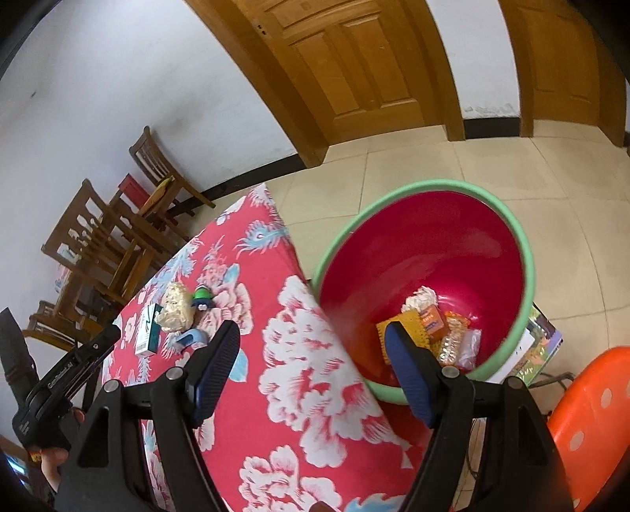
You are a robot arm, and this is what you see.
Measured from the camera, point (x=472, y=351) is 31 cm away.
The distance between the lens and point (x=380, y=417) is 15 cm.
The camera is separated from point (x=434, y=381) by 7 cm.
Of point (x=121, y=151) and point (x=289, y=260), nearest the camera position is point (x=289, y=260).
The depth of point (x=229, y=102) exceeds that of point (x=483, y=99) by 40 cm.
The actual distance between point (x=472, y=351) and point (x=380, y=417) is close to 26 cm.
